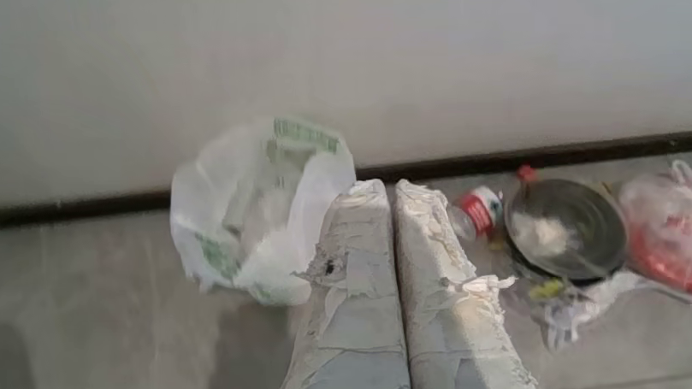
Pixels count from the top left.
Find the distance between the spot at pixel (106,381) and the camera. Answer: 74.0 cm
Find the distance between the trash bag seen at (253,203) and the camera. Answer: 72.6 cm
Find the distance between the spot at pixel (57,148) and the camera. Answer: 75.7 cm
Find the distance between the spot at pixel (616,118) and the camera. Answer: 87.5 cm
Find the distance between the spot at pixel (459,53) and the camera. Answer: 71.7 cm
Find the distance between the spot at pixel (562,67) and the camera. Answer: 76.5 cm
